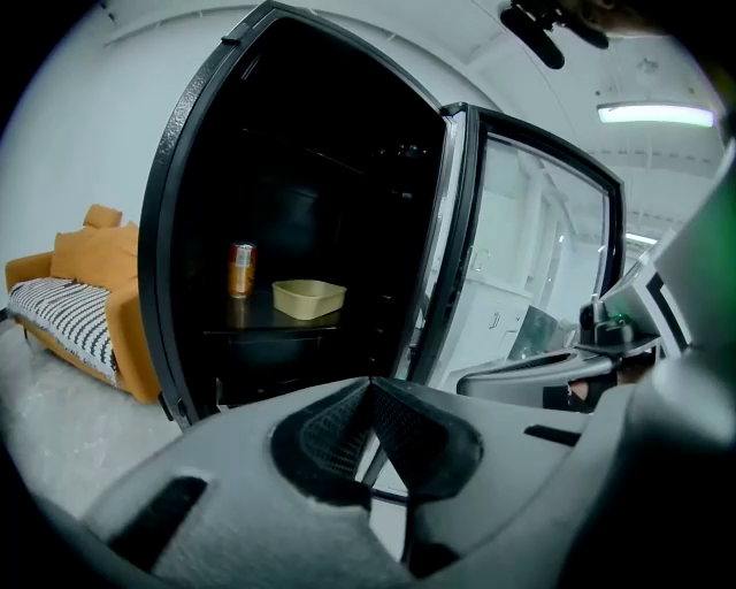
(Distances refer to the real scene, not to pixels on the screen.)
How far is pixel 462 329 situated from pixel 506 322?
55.8cm

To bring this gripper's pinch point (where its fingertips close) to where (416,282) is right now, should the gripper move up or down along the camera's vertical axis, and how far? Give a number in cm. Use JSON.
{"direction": "up", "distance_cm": 7.3}

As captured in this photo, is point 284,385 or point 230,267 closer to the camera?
point 230,267

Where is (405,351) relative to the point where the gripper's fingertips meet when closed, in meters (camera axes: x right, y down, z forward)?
(0.058, 0.048, 0.188)

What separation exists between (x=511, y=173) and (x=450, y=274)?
22.6 centimetres

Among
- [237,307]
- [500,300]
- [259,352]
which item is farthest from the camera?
[500,300]

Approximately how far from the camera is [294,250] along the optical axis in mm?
433

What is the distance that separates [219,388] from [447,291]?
0.41 metres

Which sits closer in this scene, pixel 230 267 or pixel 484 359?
pixel 230 267

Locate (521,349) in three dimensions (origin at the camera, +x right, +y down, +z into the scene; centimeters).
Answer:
(164.4, 58.6, 146.8)

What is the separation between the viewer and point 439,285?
24.4 cm

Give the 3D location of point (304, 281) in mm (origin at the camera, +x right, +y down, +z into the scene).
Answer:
(-160, -34, 416)

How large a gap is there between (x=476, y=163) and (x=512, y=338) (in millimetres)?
1599

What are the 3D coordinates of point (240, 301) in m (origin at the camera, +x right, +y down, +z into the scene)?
(-0.254, 0.014, 0.300)

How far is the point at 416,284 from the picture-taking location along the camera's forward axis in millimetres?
273

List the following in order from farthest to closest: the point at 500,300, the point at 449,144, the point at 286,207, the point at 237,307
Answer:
the point at 500,300
the point at 286,207
the point at 237,307
the point at 449,144

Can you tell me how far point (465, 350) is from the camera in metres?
0.96

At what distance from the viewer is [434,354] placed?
0.28 metres

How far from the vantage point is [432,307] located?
25.1 centimetres

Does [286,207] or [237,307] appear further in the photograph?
[286,207]

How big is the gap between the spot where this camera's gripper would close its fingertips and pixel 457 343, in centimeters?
95.1

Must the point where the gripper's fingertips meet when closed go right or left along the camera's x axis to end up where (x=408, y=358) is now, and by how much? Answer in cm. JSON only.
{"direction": "right", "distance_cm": 6.5}

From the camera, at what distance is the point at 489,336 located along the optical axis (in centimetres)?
103.8

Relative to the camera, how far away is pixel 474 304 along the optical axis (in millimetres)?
851

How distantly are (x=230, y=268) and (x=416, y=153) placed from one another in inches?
16.42

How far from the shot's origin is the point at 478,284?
81.7cm

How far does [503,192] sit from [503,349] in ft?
4.86
